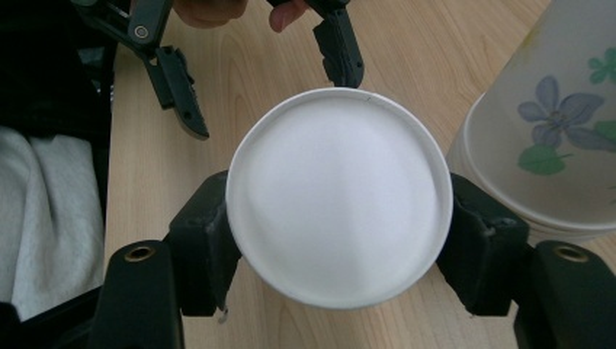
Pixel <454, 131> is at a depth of 244mm.
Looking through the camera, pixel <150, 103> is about 307mm away.
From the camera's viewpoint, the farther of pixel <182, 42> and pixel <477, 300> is pixel <182, 42>.
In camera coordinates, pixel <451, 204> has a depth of 76mm.
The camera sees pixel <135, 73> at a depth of 330mm.
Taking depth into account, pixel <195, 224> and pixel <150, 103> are 282mm apart.
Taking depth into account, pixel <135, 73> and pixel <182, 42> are 59mm apart.
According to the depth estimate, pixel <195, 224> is 69mm from the camera.
